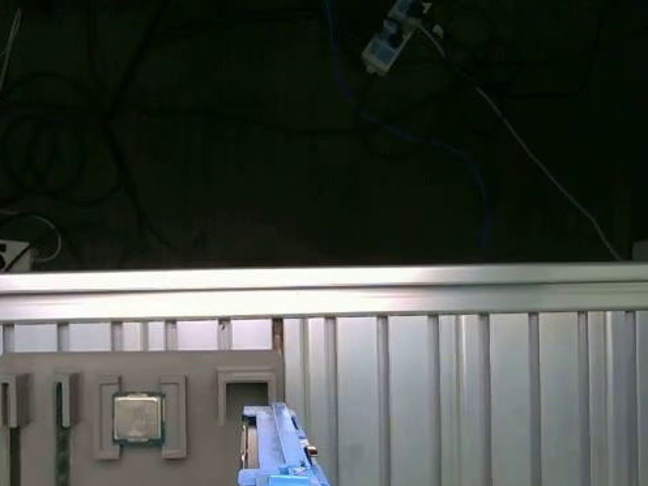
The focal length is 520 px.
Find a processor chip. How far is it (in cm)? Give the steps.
Location: (137, 412)
Edge pixels: (138, 393), (138, 443)
Apparent size = 443 - 393 = 50 px
Actual size ≈ 3.5 cm
Depth = focal length × actual size / apparent size = 520 × 3.5 / 50 = 36.4 cm
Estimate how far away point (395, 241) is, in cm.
124.0
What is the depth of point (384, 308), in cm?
39.1
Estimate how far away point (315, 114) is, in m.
1.224
